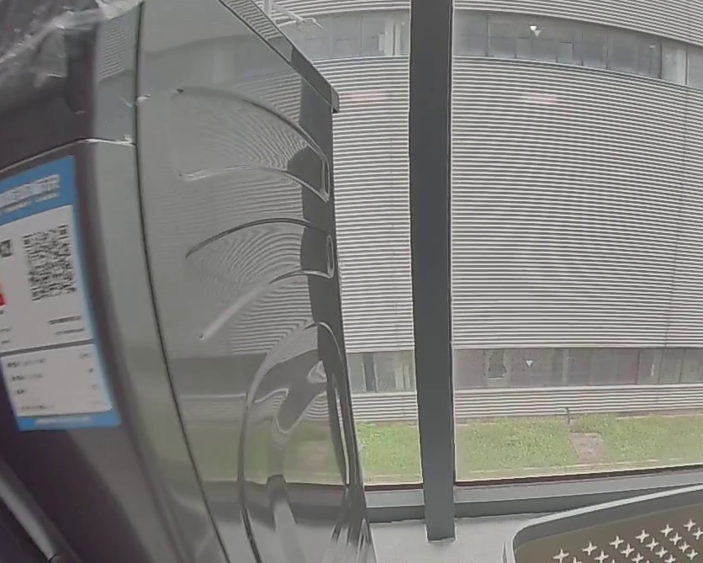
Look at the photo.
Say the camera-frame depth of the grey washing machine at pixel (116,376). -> 0.180 meters
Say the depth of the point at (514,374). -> 0.930 meters
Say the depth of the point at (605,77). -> 0.825 meters
